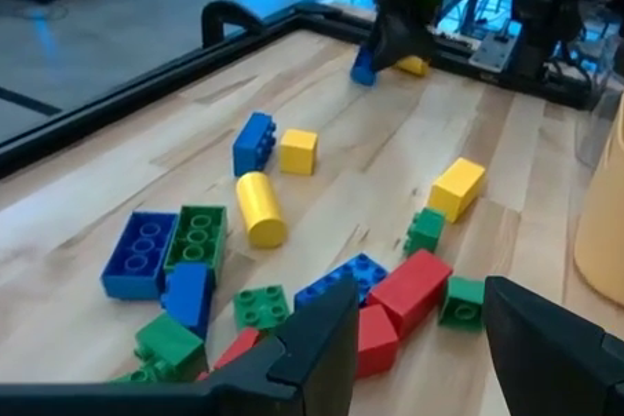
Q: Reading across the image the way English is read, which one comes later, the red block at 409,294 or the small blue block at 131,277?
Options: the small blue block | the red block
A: the red block
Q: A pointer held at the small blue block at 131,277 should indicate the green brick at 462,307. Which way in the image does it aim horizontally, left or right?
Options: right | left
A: right
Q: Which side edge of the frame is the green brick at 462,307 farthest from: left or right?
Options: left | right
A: left
